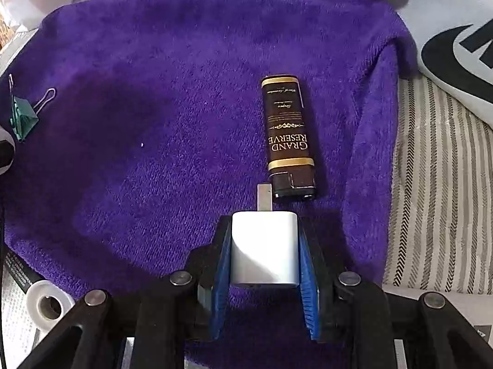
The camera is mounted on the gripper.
[request] Would the dark lighter go between two walls 1.8 inches apart? (Y/N)
[reply] Y.
[request] Which of the two, the small white charger or the dark lighter, is further from the camera?
[reply] The dark lighter.
